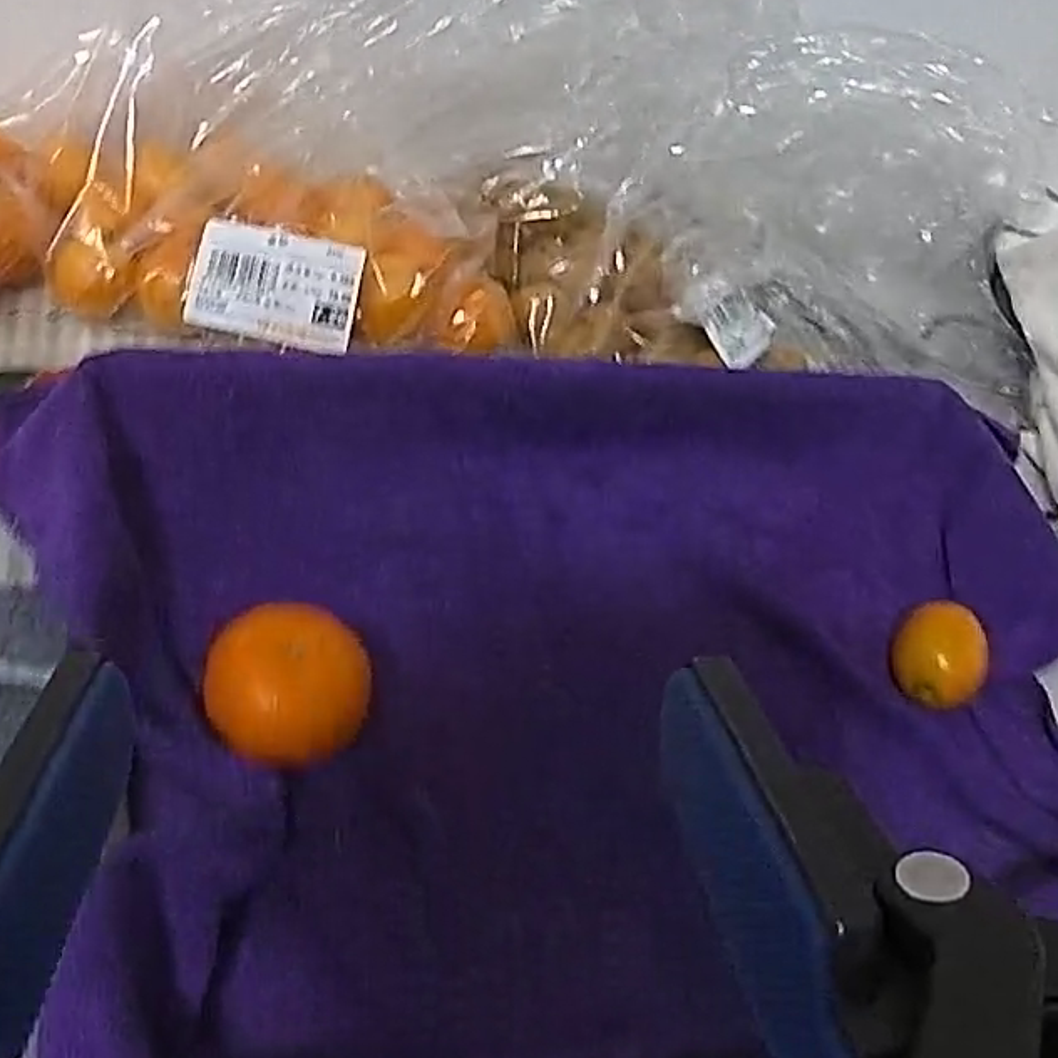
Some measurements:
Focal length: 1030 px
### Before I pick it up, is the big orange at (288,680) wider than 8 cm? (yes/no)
No.

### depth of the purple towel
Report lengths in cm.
From where the picture was taken, the purple towel is about 22.2 cm away.

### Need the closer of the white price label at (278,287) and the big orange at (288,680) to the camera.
Comparing how far the white price label at (278,287) and the big orange at (288,680) are from the camera, the nearer is the big orange.

